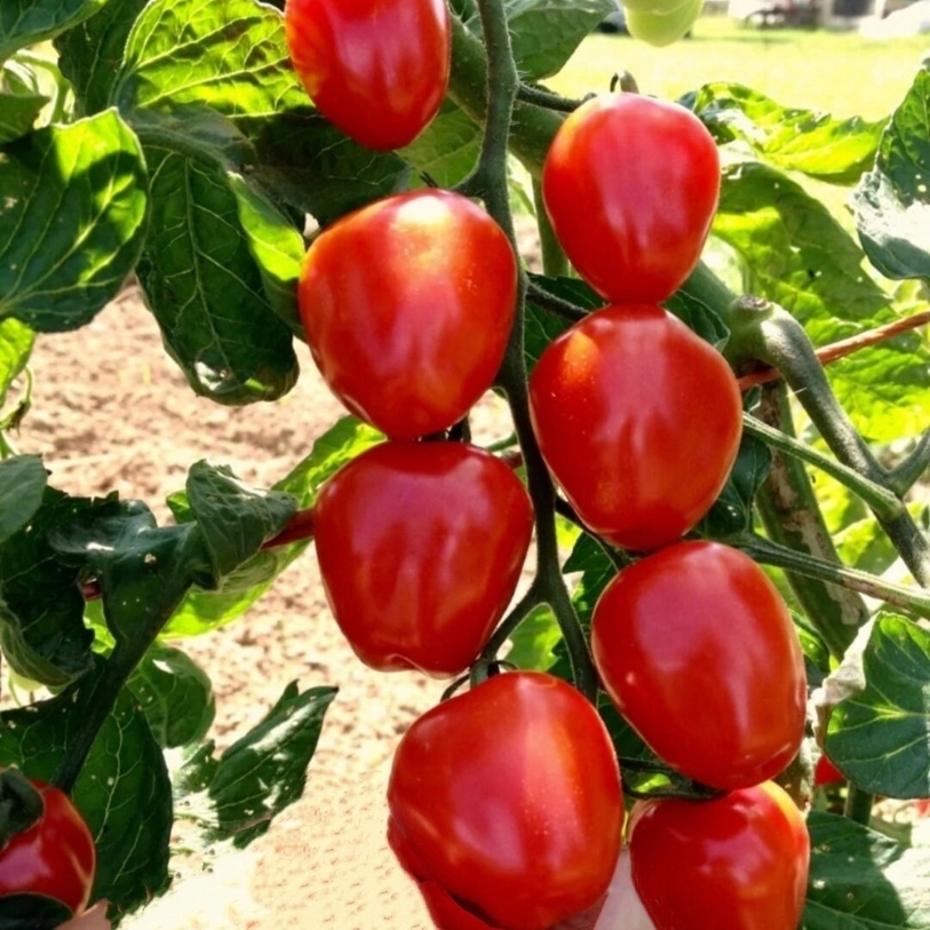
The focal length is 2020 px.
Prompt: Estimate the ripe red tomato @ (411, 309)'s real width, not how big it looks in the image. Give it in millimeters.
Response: roughly 49 mm

